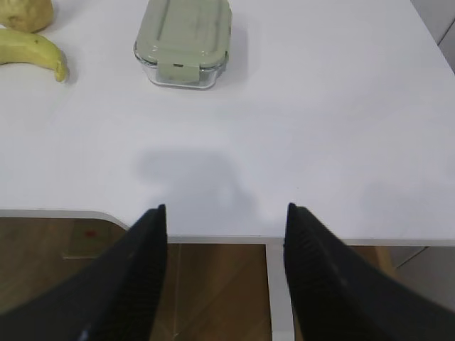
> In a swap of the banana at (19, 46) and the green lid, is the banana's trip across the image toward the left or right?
right
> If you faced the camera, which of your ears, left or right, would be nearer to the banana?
right
